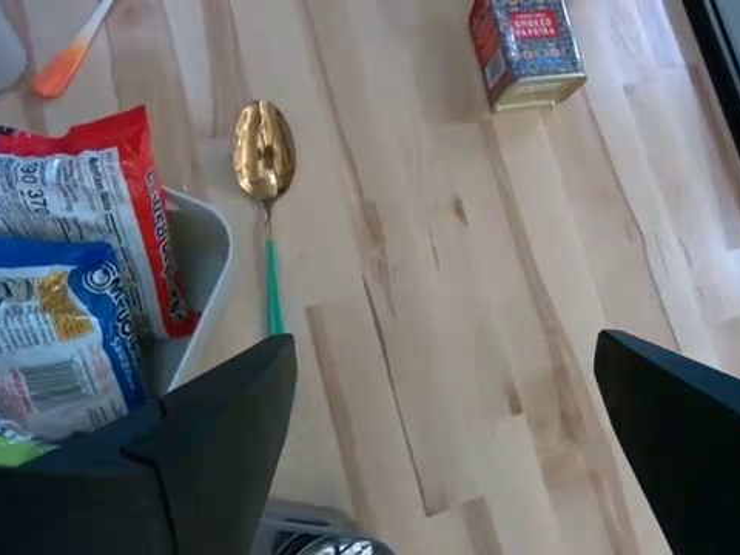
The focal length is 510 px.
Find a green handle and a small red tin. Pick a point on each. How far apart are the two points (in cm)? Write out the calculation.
Green handle: pixel (272, 289), depth ≈ 33.5 cm
Small red tin: pixel (524, 51), depth ≈ 36.2 cm
Offset in the image plane ≈ 24.4 cm
Depth offset = 36.2 − 33.5 = 2.7 cm
Straight-line distance = √(offset in the image plane² + depth offset²) = √(24.4² + 2.7²) = 24.5 cm
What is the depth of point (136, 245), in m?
0.246
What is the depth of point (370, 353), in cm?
34.3
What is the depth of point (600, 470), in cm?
36.6
